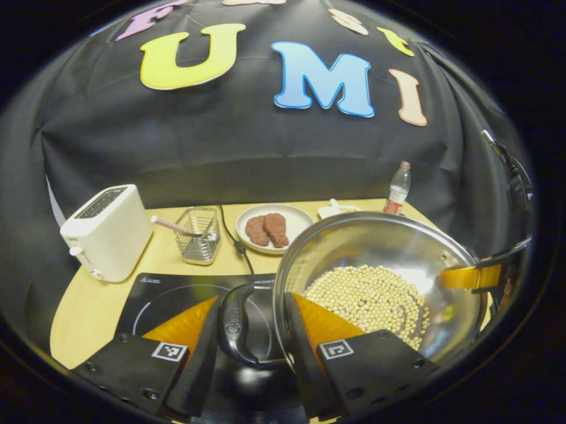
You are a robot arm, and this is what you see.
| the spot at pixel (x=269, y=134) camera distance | 55.7 cm. |
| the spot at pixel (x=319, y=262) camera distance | 23.2 cm. |
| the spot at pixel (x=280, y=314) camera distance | 12.0 cm. |
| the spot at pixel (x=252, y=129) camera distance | 53.7 cm. |
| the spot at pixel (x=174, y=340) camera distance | 6.6 cm. |
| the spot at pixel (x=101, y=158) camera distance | 41.4 cm. |
